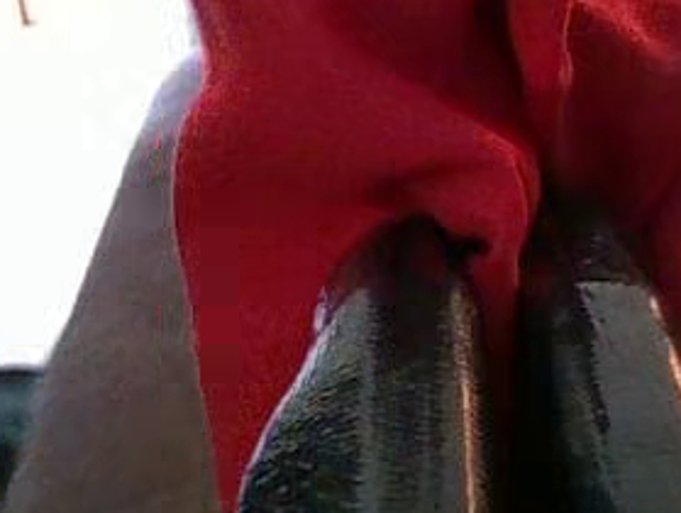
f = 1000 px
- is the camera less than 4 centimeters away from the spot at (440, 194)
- No
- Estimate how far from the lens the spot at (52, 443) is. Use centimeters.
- It's 46.2 centimeters away.
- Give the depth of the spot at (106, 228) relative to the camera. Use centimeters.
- Its depth is about 63.0 centimeters.
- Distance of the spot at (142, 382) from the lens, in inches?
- Roughly 18.6 inches from the viewpoint.
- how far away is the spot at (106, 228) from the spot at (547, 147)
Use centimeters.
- Looks like 56.4 centimeters.
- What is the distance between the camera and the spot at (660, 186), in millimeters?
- It's about 96 millimeters away.
